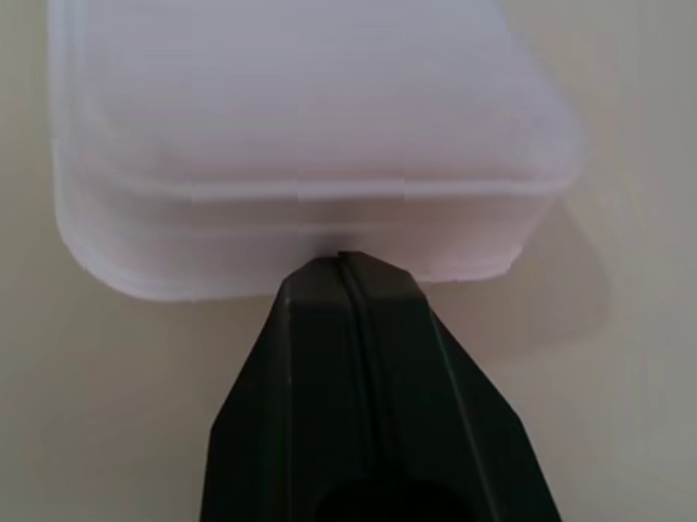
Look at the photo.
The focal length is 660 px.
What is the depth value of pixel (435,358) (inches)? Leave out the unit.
2.7

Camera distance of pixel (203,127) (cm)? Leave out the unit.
8.0

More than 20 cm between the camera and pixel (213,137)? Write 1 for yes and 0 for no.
0

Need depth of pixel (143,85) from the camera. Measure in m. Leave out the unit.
0.082

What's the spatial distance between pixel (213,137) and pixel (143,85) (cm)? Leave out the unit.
1.2

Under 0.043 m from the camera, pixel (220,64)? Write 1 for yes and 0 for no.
0

